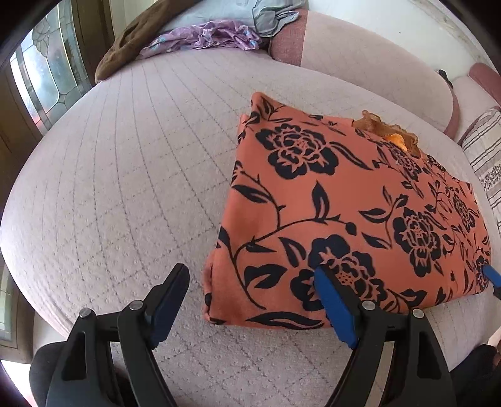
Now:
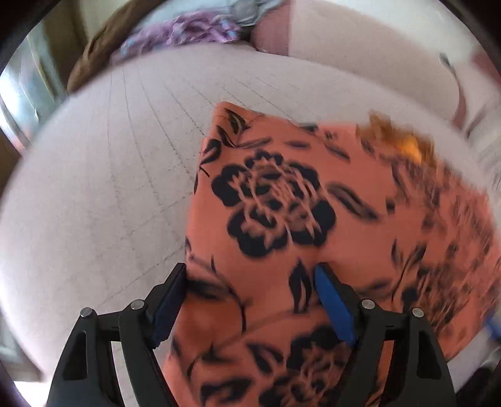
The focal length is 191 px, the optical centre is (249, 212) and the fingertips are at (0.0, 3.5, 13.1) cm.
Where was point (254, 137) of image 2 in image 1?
[280, 117]
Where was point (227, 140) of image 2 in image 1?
[263, 115]
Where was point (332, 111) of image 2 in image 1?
[334, 111]
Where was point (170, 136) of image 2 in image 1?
[212, 113]
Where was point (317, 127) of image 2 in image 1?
[323, 118]
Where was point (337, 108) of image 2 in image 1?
[338, 108]
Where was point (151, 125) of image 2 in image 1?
[194, 105]
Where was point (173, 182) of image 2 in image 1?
[217, 141]
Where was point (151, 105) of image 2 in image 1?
[190, 91]
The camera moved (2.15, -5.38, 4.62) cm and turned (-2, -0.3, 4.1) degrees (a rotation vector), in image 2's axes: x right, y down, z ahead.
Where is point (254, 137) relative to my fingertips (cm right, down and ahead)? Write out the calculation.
In image 1: (280, 117)
Lens distortion: too large to triangulate
Estimated depth ≈ 14.2 cm
Right of the camera ≈ 0.3 cm
Down from the camera ≈ -5.9 cm
From the fingertips = (right, down, depth) - fingertips = (0.3, -5.9, 14.2) - (0.0, 3.5, 13.1) = (0.3, -9.4, 1.1) cm
Between the fingers? no
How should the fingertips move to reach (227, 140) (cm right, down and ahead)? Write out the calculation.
In image 1: (263, 115)
Lens distortion: too large to triangulate
Estimated depth ≈ 13.7 cm
Right of the camera ≈ -1.7 cm
Down from the camera ≈ -5.5 cm
From the fingertips = (right, down, depth) - fingertips = (-1.7, -5.5, 13.7) - (0.0, 3.5, 13.1) = (-1.7, -9.0, 0.6) cm
Between the fingers? no
